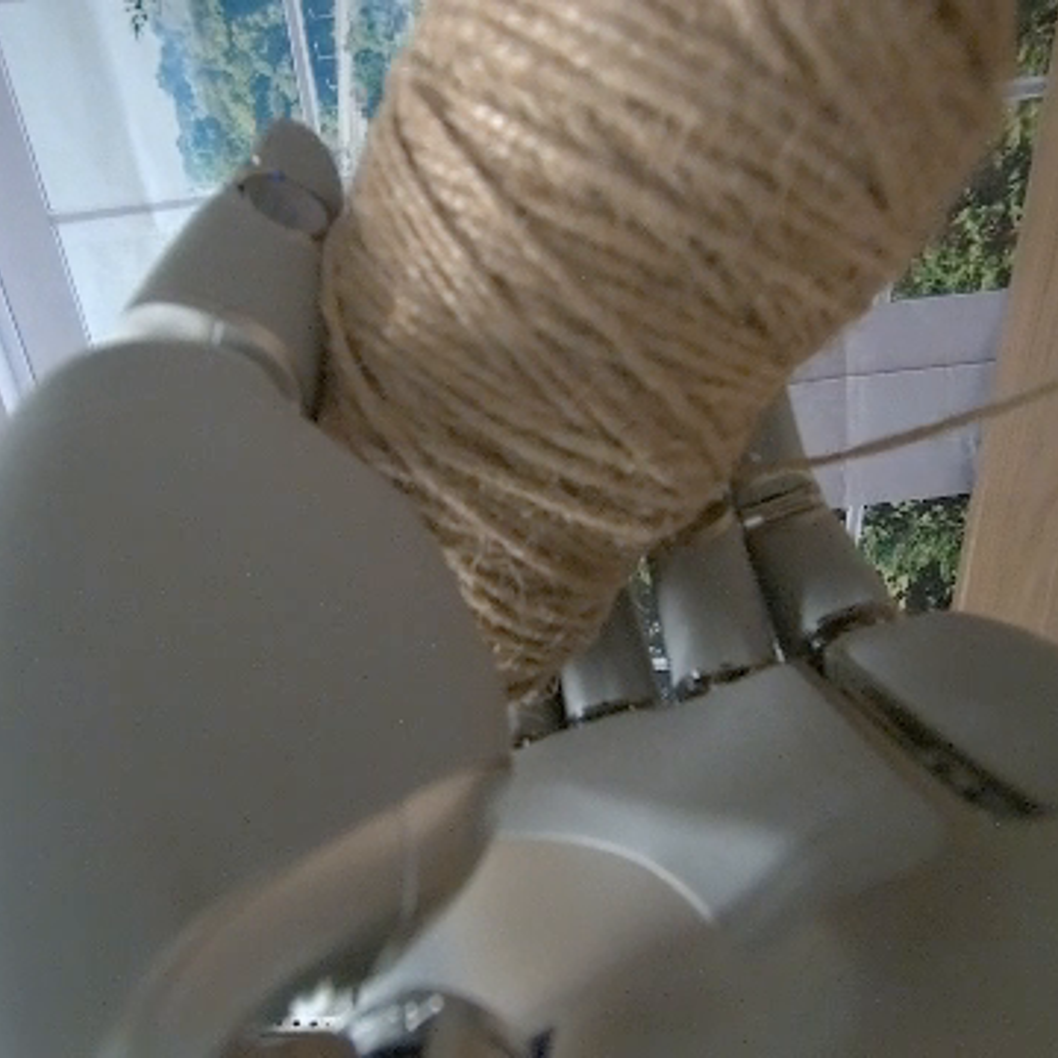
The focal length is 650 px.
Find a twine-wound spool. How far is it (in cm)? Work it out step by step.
Pixel: (630, 280)
Edges: (403, 52), (791, 370)
Apparent size = sqrt((791 - 403)**2 + (370 - 52)**2) = 502 px
True size ~ 5.6 cm
Depth = focal length * true size / apparent size = 650 * 5.6 / 502 = 7.3 cm
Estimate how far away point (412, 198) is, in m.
0.073
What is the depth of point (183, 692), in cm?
4.9
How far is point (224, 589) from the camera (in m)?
0.054
